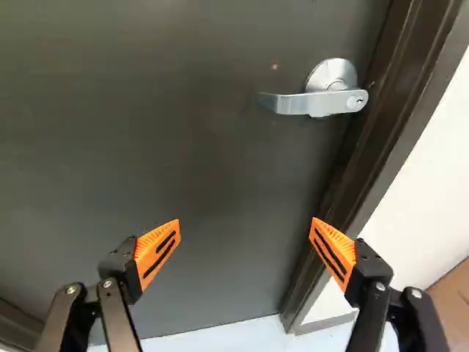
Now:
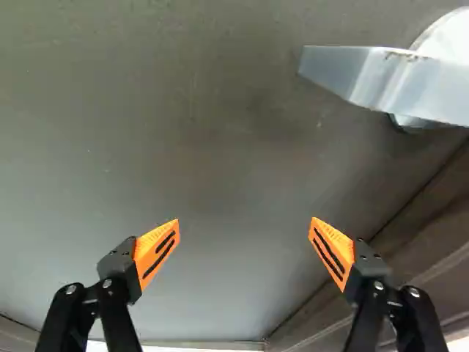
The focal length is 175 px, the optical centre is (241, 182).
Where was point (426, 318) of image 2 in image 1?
on the gripper
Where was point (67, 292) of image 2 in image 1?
on the gripper
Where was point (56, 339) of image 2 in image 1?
on the gripper
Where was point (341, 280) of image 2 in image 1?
on the gripper
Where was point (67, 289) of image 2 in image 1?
on the gripper
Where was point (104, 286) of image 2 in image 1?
on the gripper
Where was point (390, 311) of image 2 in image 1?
on the gripper
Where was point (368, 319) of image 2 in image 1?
on the gripper
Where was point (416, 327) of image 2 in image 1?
on the gripper
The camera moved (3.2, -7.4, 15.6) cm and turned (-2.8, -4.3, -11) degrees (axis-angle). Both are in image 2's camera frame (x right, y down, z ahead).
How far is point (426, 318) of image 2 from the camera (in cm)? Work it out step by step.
Match in image 1: it moves with the camera, so can't triangulate
Depth by eye ≈ 8.4 cm
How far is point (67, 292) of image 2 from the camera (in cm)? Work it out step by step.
Match in image 1: it moves with the camera, so can't triangulate
Depth by eye ≈ 9.6 cm
